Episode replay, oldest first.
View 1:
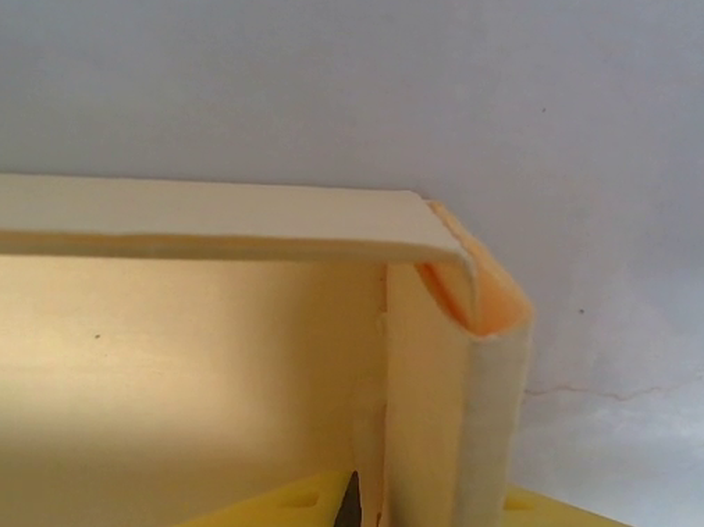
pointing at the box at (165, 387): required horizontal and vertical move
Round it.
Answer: left 4 centimetres, up 2 centimetres
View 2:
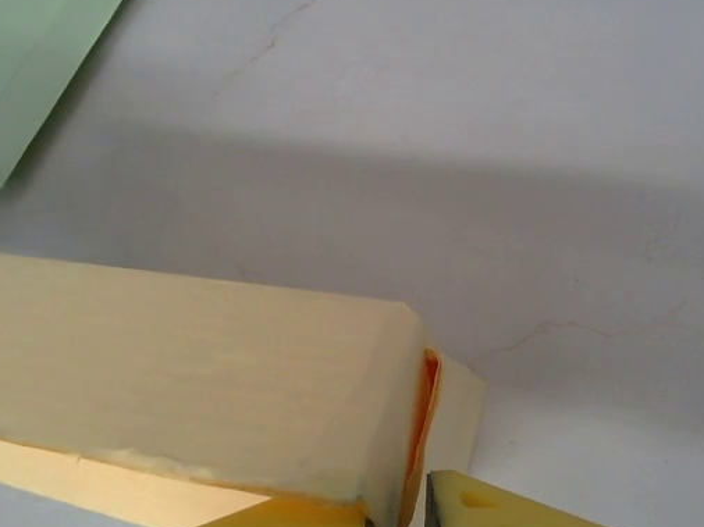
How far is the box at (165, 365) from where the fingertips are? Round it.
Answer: 5 centimetres
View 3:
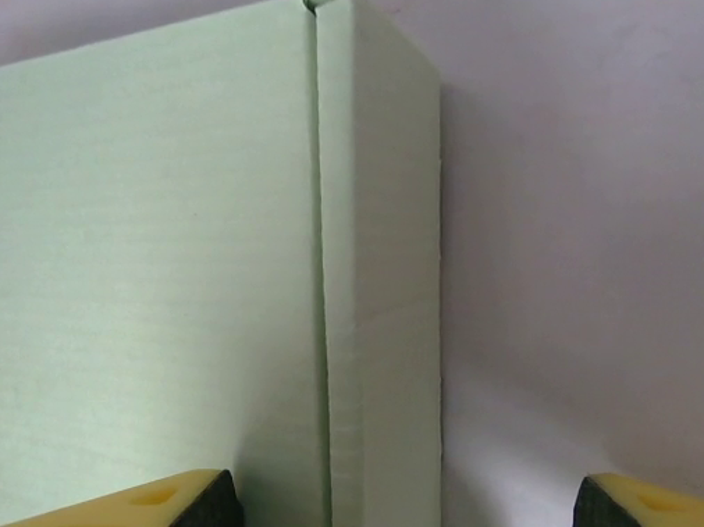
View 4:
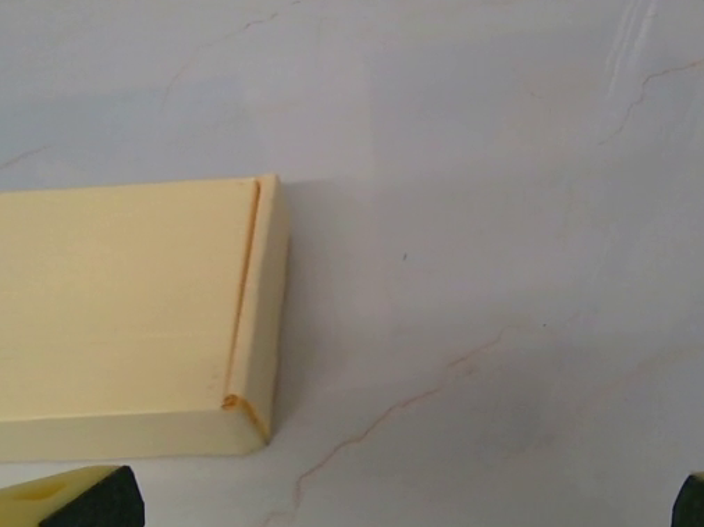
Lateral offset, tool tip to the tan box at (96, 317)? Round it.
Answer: left 11 centimetres
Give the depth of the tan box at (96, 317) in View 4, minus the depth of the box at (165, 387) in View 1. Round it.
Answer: 10 centimetres
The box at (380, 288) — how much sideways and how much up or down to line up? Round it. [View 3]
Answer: left 0 centimetres, up 3 centimetres
